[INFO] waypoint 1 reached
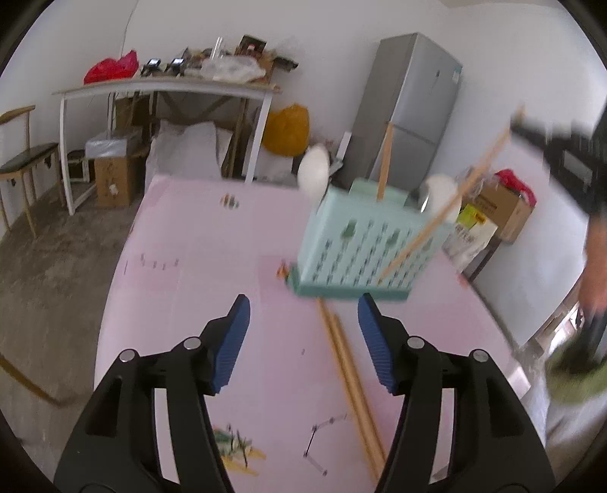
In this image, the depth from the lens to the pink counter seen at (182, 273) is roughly 263 millimetres.
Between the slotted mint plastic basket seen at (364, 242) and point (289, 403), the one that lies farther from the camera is the slotted mint plastic basket seen at (364, 242).
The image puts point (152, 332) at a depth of 185 millimetres.
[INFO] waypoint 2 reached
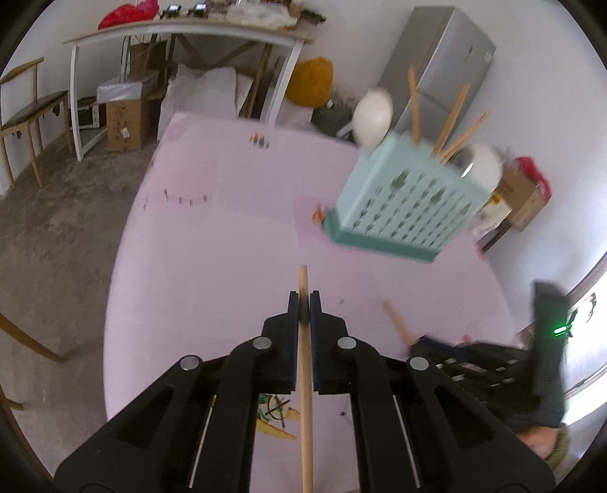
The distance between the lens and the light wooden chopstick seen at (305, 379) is 109 millimetres.
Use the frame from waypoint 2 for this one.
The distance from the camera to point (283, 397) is 146 millimetres.
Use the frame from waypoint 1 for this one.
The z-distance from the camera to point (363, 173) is 1910 millimetres.
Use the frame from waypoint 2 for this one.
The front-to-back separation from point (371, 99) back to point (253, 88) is 1107 millimetres.
